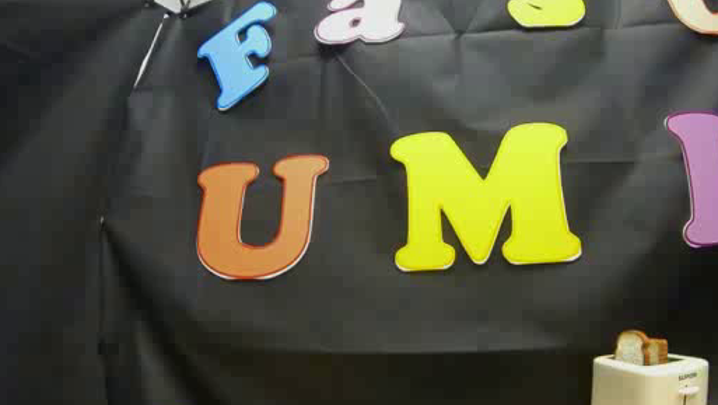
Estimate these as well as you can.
<question>From the viewpoint of this shot, is the white toaster at pixel x=651, y=401 under 810 mm away?</question>
<answer>Yes.</answer>
<question>Tell me the distance from the viewpoint to the spot at pixel x=226, y=279. [millimeters]</question>
<answer>800</answer>
<question>what's the gap in depth from the spot at pixel x=427, y=236 to the spot at pixel x=385, y=100
[millimeters]</question>
<answer>137</answer>
<question>Depth of the spot at pixel x=195, y=55 minus depth of the spot at pixel x=696, y=386, in millimeters?</question>
<answer>708</answer>
<question>Camera-to-spot at pixel x=360, y=226 range, in millimeters?</question>
<answer>775</answer>
